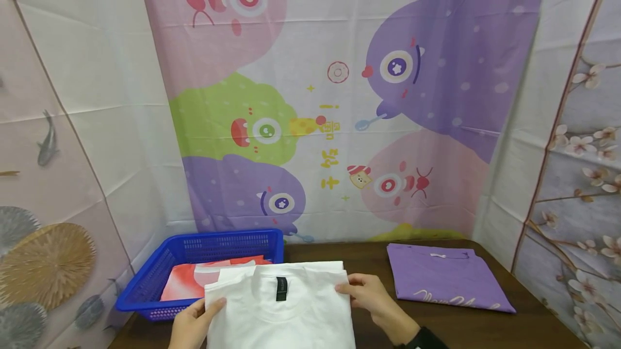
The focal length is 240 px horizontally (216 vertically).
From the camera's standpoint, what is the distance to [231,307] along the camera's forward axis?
443 mm

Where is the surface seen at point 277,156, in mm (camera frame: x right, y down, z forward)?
(-106, -61, 725)

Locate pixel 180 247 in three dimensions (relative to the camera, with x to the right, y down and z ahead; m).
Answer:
(-0.395, 0.242, 0.729)

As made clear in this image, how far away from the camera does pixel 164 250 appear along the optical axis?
677mm

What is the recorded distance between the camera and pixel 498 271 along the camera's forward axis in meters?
0.693

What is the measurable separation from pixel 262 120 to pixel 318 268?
0.445m

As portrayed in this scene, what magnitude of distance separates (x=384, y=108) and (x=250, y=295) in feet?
1.937

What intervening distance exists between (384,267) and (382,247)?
0.125 meters

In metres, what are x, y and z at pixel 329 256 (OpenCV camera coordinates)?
(0.055, 0.301, 0.813)

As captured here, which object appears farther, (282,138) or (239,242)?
(239,242)

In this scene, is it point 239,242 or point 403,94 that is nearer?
point 403,94

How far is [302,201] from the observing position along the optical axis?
31.14 inches

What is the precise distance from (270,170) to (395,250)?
47.5 cm

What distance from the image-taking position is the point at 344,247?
2.865 feet

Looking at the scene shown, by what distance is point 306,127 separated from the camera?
67.9 centimetres

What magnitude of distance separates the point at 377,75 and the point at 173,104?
0.555 metres

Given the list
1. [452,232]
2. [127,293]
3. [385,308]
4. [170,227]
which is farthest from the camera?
[452,232]

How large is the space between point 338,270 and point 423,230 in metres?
0.534

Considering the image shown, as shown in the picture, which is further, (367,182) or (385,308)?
(367,182)

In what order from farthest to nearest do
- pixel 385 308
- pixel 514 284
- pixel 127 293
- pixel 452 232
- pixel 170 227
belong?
1. pixel 452 232
2. pixel 170 227
3. pixel 514 284
4. pixel 127 293
5. pixel 385 308

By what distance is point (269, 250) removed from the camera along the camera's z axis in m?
0.743

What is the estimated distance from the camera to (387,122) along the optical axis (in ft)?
2.268

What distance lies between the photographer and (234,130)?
0.680 metres
